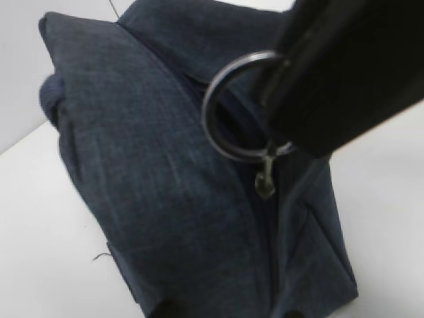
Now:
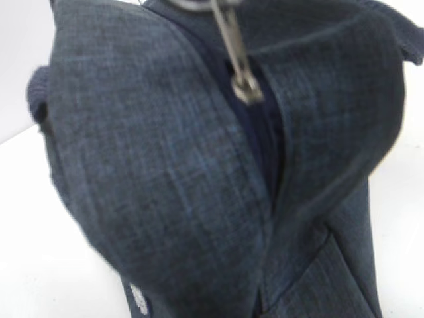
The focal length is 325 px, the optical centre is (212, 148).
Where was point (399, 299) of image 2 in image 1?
[372, 252]
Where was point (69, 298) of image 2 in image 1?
[82, 286]
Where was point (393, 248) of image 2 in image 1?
[365, 208]
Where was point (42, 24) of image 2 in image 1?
[23, 34]
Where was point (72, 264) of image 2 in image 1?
[80, 256]
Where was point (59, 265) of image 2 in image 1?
[68, 258]
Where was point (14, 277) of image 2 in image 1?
[27, 274]
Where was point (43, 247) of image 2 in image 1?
[51, 244]
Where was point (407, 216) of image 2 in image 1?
[376, 180]
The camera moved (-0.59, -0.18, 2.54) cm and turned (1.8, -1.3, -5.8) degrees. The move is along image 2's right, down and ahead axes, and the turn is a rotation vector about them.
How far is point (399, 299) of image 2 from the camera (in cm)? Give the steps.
Match in image 1: (372, 252)
Lens distortion: small
Without the rotation = (372, 252) rotated by (-1.8, 1.3, 5.8) degrees = (371, 281)
Disparity in x = 371 - 399 = -28 px
Pixels from centre = 371 - 212 = 159 px
Depth = (focal length × move right - pixels from centre × move ahead) / disparity = (325 × (-0.59) - 159 × 2.54) / (-28) = (-191.75 - 403.86) / (-28) = -595.61 / (-28) = 21.3 cm
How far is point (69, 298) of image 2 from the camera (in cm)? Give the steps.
Match in image 1: (82, 286)
Lens distortion: small
Without the rotation = (82, 286) rotated by (-1.8, 1.3, 5.8) degrees = (75, 283)
Disparity in y = 283 - 298 = -15 px
Pixels from centre = 283 - 148 = 135 px
Depth = (focal length × move down - pixels from centre × move ahead) / disparity = (325 × (-0.18) - 135 × 2.54) / (-15) = (-58.5 - 342.9) / (-15) = -401.4 / (-15) = 26.8 cm
